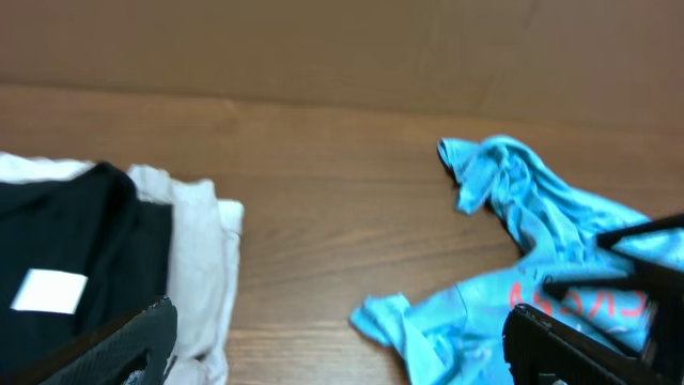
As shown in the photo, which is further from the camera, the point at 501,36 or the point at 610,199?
the point at 610,199

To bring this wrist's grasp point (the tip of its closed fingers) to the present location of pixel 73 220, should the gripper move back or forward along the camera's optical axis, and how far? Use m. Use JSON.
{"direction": "forward", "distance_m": 0.151}

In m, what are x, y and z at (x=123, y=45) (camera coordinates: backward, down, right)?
(-0.502, -0.216, -0.321)

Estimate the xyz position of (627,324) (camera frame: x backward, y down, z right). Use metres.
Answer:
(-0.403, 0.154, 0.334)

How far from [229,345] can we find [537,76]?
0.624 meters

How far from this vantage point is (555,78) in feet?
1.973

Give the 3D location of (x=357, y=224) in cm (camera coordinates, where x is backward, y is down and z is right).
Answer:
(-46.7, 4.1, 1.9)

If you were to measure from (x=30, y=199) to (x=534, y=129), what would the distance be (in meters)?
0.733

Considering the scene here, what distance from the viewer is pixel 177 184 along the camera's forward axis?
388 millimetres

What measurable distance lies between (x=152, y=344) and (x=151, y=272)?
0.728 ft

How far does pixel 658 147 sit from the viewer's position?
0.686 metres

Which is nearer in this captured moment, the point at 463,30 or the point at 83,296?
the point at 83,296

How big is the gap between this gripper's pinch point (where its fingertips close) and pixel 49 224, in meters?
0.262

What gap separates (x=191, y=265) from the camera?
33.5cm

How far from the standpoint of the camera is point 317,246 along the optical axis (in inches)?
17.23

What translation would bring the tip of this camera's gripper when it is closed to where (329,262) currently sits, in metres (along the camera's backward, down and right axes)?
(-0.331, 0.051, -0.015)

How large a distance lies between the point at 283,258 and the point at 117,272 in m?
0.185

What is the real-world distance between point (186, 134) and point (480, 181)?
44.7 cm

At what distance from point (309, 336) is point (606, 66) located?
65.0cm

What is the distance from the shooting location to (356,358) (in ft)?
1.191

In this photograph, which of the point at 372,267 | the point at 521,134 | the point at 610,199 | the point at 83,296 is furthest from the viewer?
the point at 521,134

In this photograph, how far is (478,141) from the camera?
24.07 inches

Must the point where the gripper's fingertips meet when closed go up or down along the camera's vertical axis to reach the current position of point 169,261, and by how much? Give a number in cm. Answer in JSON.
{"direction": "down", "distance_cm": 2.5}

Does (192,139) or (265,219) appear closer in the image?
(265,219)

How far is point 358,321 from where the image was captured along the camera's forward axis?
0.383 metres

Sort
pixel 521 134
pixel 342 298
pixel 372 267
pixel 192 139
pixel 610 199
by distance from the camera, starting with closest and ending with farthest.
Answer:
pixel 342 298 → pixel 372 267 → pixel 192 139 → pixel 610 199 → pixel 521 134

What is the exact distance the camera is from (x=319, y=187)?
49.5 centimetres
